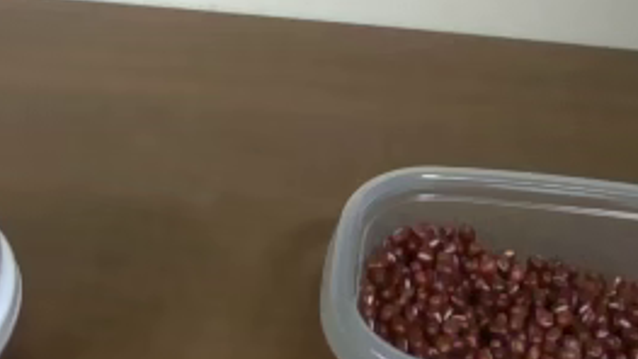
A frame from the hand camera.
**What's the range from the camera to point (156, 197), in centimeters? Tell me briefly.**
Point (156, 197) sits 42.5 cm from the camera.

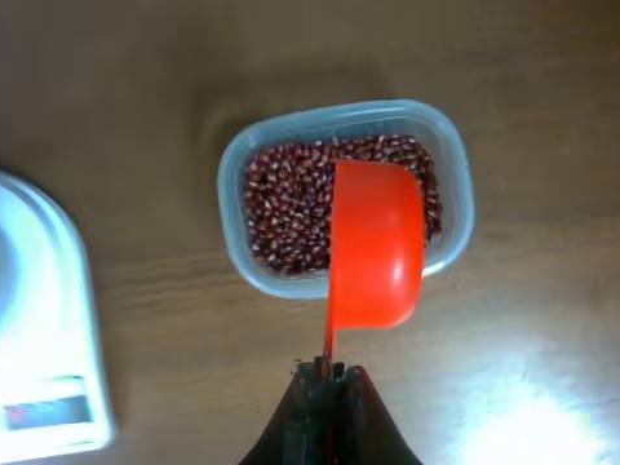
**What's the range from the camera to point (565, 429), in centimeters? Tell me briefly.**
Point (565, 429) sits 33.6 cm from the camera.

